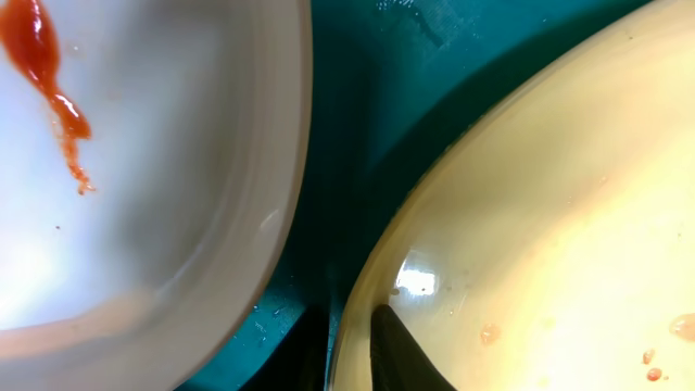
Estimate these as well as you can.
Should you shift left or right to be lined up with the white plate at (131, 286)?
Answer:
left
